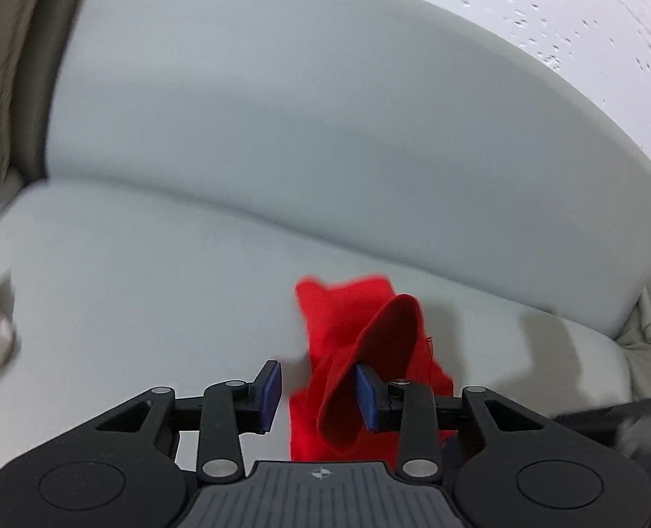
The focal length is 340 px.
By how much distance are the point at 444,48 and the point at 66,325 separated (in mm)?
411

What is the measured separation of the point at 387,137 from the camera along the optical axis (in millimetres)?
339

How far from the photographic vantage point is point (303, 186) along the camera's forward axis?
36.3cm

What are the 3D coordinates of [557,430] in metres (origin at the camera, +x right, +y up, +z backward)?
(0.055, -0.039, -0.060)

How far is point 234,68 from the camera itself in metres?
0.308

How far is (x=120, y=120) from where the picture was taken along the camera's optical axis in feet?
1.070

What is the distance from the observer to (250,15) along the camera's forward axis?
0.281 meters

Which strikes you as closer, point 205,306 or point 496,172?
point 205,306

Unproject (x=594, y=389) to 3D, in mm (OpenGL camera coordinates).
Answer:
(311, -141, -284)

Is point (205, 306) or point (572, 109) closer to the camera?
point (205, 306)

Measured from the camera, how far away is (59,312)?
0.568 feet

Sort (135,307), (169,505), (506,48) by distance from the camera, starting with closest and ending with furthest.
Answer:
1. (169,505)
2. (135,307)
3. (506,48)

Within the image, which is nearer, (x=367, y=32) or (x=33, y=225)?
(x=33, y=225)

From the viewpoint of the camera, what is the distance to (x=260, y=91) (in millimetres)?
319

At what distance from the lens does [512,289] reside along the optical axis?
15.78 inches

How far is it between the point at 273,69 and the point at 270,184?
0.126 metres

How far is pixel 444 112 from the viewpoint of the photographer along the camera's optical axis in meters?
0.324

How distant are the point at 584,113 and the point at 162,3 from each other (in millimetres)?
515

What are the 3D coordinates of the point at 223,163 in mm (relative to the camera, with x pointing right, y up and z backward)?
(-110, 110, -351)

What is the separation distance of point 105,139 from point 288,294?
30.1 centimetres

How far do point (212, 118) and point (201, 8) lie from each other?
13.4 centimetres

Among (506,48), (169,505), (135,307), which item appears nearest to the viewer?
(169,505)

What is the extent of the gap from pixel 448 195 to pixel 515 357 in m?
0.191
